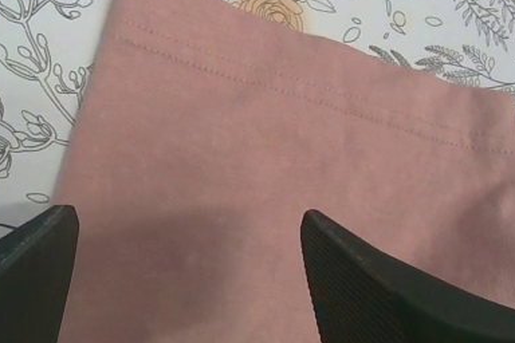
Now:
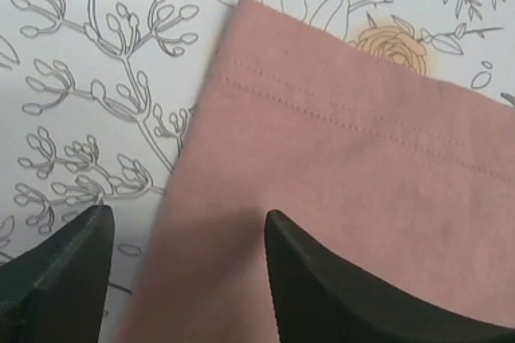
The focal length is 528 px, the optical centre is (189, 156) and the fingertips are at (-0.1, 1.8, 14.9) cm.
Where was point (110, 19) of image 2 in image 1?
out of view
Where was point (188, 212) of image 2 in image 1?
[90, 160]
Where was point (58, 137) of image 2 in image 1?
out of view
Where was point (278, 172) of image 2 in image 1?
[171, 120]
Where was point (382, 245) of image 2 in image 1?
[268, 182]
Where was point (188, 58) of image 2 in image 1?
[84, 20]
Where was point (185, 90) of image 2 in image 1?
[83, 49]
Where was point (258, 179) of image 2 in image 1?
[153, 128]
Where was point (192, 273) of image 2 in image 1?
[97, 216]
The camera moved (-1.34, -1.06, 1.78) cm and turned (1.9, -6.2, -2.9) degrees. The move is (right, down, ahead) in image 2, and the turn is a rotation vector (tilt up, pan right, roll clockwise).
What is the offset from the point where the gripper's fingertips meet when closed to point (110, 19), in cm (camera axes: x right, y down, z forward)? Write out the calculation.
Same point in image 1: out of view, so can't triangulate
Depth by eye ≈ 15.9 cm
Right of the camera = (x - centre x) × depth / focal length = (110 - 189) × 15.9 / 528 = -2.4 cm
Down from the camera = (y - centre y) × depth / focal length = (19 - 156) × 15.9 / 528 = -4.1 cm
Offset = (right, down, depth) - fingertips = (-2.4, -4.1, 15.9) - (-0.1, 1.8, 14.9) = (-2.3, -5.9, 1.0) cm
Between the fingers? no
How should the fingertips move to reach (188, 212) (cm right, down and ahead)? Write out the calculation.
Same point in image 1: (90, 160)
Lens distortion: small
Without the rotation = (90, 160) rotated by (-1.9, 6.2, 2.9) degrees = (148, 174)
Disparity in x = 148 - 188 = -40 px
Pixels from centre = 148 - 189 = -41 px
Depth = (focal length × move right - pixels from centre × move ahead) / disparity = (528 × (-1.34) - (-41) × 1.78) / (-40) = (-707.52 - (-72.98)) / (-40) = -634.54 / (-40) = 15.9 cm
Right of the camera = (x - centre x) × depth / focal length = (188 - 189) × 15.9 / 528 = 0.0 cm
Down from the camera = (y - centre y) × depth / focal length = (212 - 156) × 15.9 / 528 = 1.7 cm
Offset = (right, down, depth) - fingertips = (0.0, 1.7, 15.9) - (-0.1, 1.8, 14.9) = (0.1, -0.1, 1.0) cm
Between the fingers? maybe
